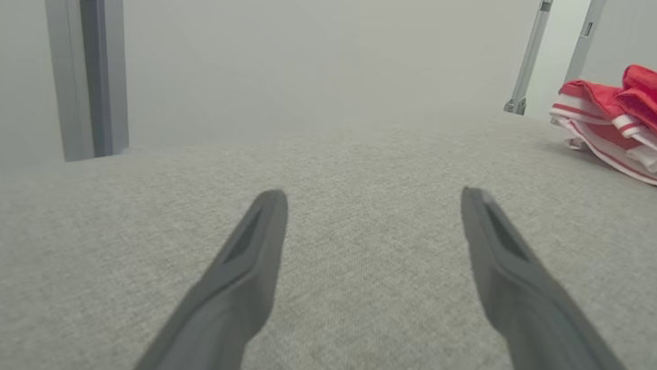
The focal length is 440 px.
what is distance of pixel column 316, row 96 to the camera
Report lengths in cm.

69 cm

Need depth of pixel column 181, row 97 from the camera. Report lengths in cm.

57 cm

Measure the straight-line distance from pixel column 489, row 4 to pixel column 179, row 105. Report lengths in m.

0.65 m

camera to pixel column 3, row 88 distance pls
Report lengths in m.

0.44 m

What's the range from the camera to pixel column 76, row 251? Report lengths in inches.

6 in

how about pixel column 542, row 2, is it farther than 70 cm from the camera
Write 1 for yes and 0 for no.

1

